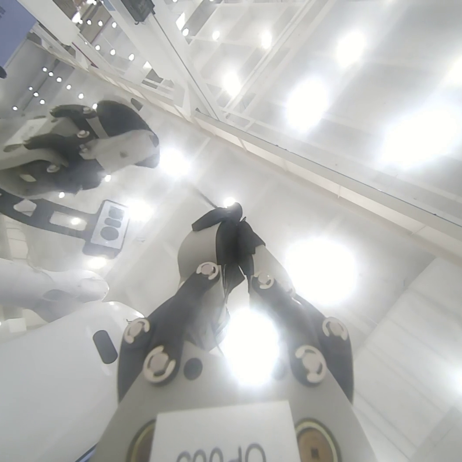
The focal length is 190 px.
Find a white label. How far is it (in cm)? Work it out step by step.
Position in the image: (259, 432)
Opposite edges: (155, 431), (294, 431)
Span in pixels = 294 − 155 = 139 px
True span ≈ 3.5 cm
Distance = focal length × true span ÷ span in pixels = 190 × 3.5 ÷ 139 = 4.8 cm
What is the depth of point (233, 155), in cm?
401.2
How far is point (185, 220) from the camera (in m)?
4.37
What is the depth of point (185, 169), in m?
4.52
